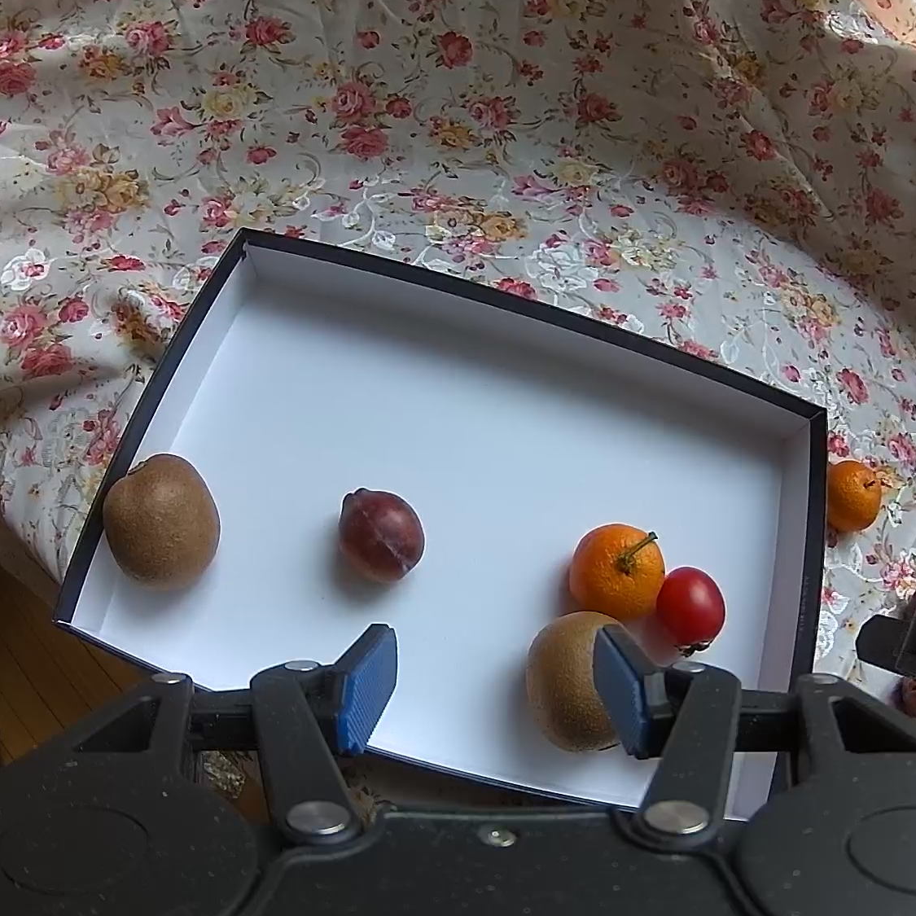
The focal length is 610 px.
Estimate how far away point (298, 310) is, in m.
0.308
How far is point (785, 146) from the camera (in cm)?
35.8
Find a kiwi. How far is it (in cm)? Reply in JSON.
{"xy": [157, 514], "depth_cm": 21.6}
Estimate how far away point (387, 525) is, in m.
0.248
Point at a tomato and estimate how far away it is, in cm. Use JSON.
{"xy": [690, 607], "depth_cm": 26.1}
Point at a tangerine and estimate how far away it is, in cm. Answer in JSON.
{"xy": [618, 570], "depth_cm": 25.5}
